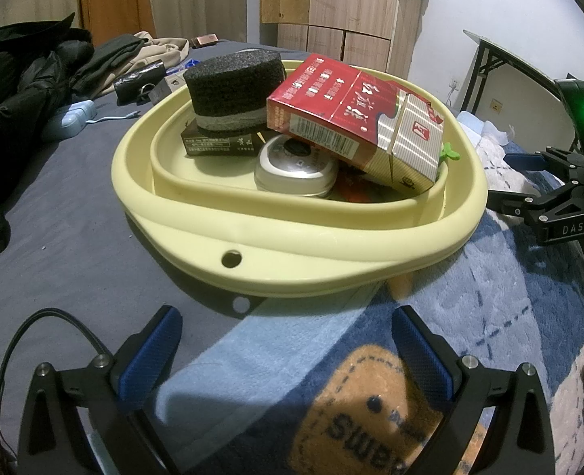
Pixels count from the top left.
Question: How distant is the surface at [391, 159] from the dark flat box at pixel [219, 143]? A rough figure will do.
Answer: roughly 0.12 meters

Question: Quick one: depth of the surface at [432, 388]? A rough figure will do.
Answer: roughly 0.06 meters

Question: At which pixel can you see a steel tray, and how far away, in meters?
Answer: I don't see any steel tray in this image.

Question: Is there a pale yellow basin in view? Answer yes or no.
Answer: yes

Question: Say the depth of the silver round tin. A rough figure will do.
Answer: roughly 0.12 meters

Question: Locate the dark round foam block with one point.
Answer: [233, 86]

